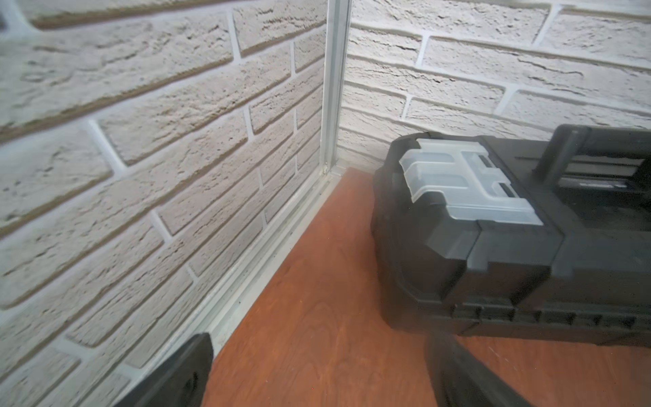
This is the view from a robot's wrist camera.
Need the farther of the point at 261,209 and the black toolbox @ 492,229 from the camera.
the point at 261,209
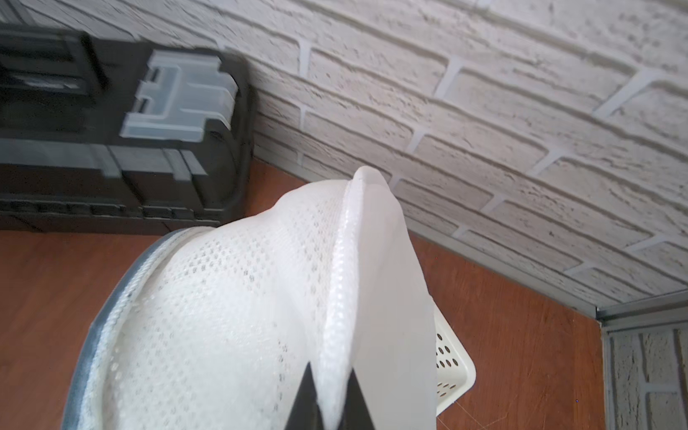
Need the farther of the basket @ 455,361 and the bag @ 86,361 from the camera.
the basket
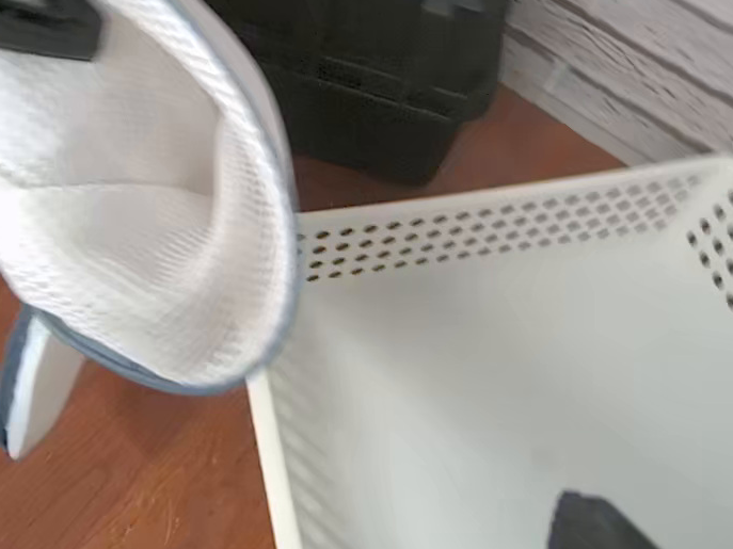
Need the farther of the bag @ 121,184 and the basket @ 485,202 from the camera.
the basket
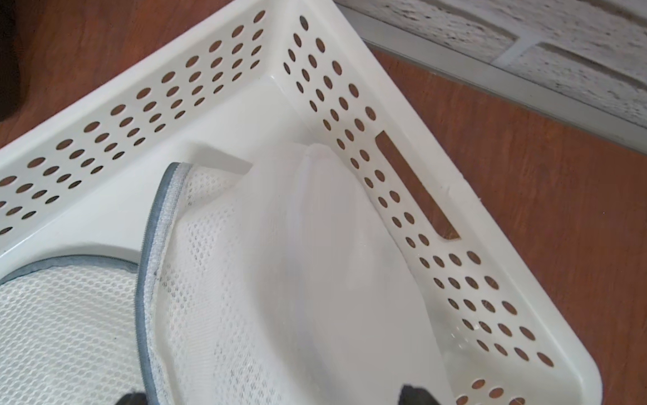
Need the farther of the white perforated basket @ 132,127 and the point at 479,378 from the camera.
the point at 479,378
